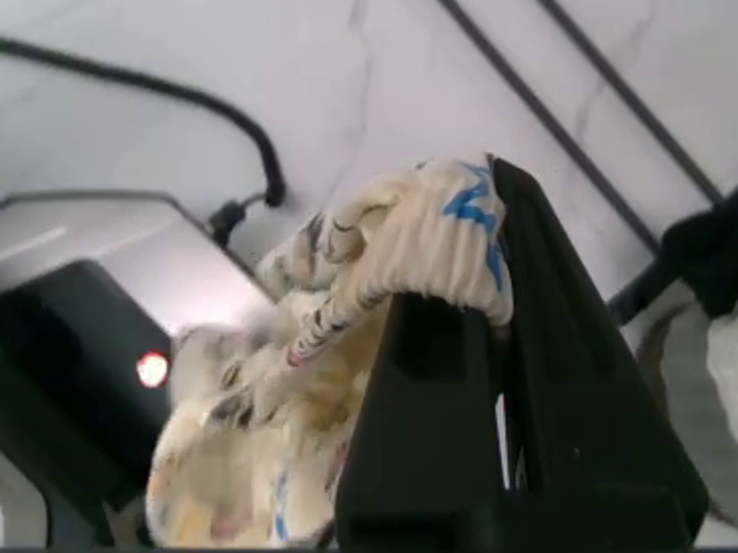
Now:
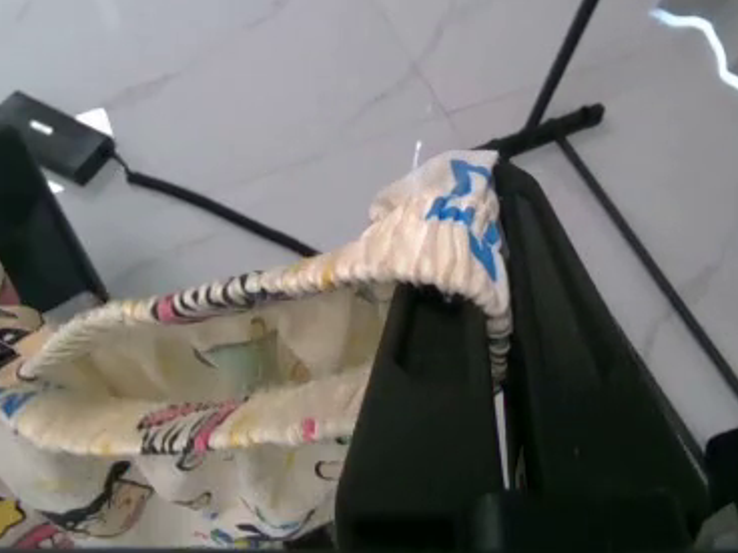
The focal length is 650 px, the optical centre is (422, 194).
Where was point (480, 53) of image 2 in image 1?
out of view
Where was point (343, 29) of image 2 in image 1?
out of view
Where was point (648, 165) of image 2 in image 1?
out of view
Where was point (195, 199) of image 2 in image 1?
[2, 45]
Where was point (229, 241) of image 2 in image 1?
[62, 90]
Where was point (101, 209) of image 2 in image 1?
out of view
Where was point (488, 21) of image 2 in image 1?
out of view
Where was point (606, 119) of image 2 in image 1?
out of view
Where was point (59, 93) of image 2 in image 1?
out of view
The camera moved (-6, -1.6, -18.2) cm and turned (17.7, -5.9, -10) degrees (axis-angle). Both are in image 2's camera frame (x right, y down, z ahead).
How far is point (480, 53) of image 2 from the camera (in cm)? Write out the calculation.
In image 1: out of view, so can't triangulate
Depth ≈ 145.1 cm
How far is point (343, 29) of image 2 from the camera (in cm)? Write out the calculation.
In image 1: out of view, so can't triangulate
Depth ≈ 142.3 cm
